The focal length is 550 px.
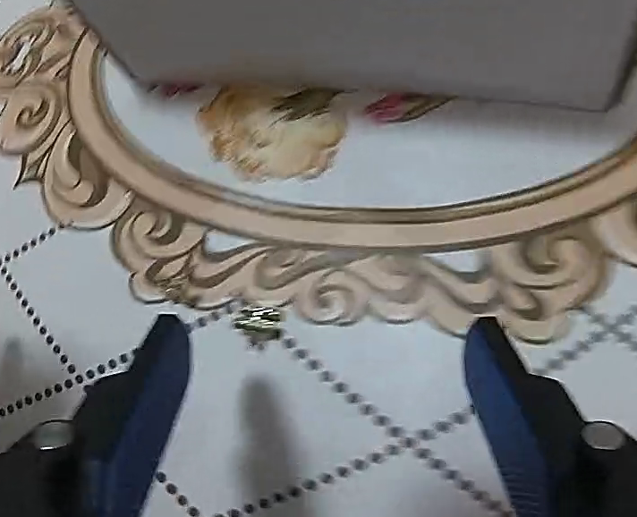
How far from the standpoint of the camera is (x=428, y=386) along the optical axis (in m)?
0.144

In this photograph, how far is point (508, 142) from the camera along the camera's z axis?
0.523ft

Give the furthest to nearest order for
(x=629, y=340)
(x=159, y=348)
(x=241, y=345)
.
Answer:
1. (x=241, y=345)
2. (x=629, y=340)
3. (x=159, y=348)

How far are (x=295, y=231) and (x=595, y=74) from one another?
101 mm

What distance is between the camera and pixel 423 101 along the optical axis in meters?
0.170

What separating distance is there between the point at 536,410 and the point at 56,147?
196 mm

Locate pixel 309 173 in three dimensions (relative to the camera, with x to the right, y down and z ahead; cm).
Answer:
(-0.3, -2.6, 17.1)

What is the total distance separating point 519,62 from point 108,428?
0.137 m

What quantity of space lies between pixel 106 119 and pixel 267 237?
8.7 centimetres

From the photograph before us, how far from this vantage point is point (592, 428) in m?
0.077

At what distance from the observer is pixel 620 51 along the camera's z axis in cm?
12.6

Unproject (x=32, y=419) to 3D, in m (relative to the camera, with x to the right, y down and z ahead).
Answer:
(-0.098, 0.059, 0.168)

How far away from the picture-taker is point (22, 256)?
0.189 meters

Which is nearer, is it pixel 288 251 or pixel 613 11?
pixel 613 11

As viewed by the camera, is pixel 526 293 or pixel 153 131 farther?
pixel 153 131

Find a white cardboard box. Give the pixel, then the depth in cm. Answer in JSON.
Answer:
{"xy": [376, 16], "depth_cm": 13.8}

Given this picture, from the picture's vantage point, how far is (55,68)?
21.8 cm

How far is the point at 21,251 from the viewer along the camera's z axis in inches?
7.49
